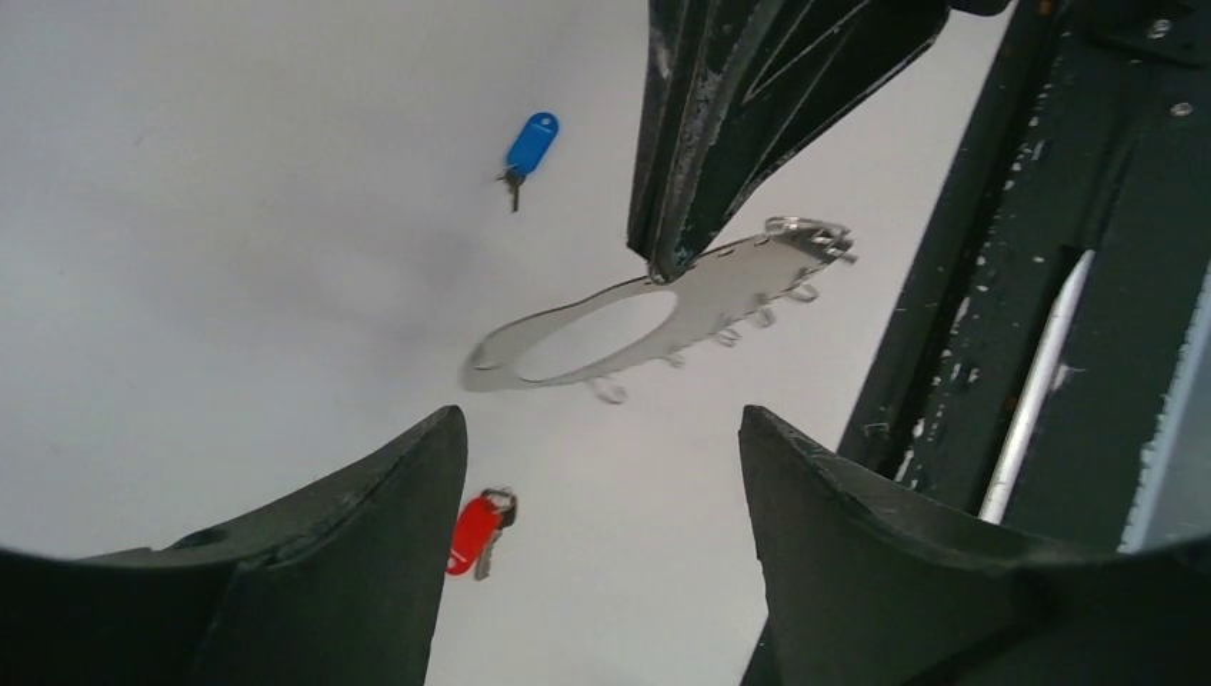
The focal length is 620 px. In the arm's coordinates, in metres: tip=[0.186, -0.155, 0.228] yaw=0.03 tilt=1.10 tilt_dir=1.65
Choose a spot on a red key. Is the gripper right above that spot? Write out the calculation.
Red key: pixel (477, 525)
Spot straight below the gripper: (640, 454)
Offset right in the image ≈ -0.096 m
Offset up in the image ≈ -0.040 m
Image right, in the arm's axes = (cos(yaw), sin(yaw)) = (cos(0.03), sin(0.03)) = (1.000, 0.030)
Image up, in the arm's axes = (-sin(yaw), cos(yaw)) = (-0.030, 1.000)
Move = offset right × image right + offset up × image up = -0.096 × (1.000, 0.030) + (-0.040) × (-0.030, 1.000) = (-0.095, -0.043) m
Goal = tip + move = (0.186, -0.155) + (-0.095, -0.043) = (0.091, -0.198) m
Distance to move = √((-0.095)² + (-0.043)²) = 0.104 m
Lined up (within 0.02 m)? 0.104 ≥ 0.02, so no
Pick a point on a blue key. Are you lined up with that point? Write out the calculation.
Blue key: pixel (540, 129)
Spot straight below the gripper: (640, 454)
Offset right in the image ≈ -0.063 m
Offset up in the image ≈ 0.215 m
Image right, in the arm's axes = (cos(yaw), sin(yaw)) = (cos(0.03), sin(0.03)) = (1.000, 0.030)
Image up, in the arm's axes = (-sin(yaw), cos(yaw)) = (-0.030, 1.000)
Move = offset right × image right + offset up × image up = -0.063 × (1.000, 0.030) + 0.215 × (-0.030, 1.000) = (-0.069, 0.213) m
Goal = tip + move = (0.186, -0.155) + (-0.069, 0.213) = (0.117, 0.058) m
Distance to move = √((-0.069)² + 0.213²) = 0.224 m
Lined up (within 0.02 m)? 0.224 ≥ 0.02, so no
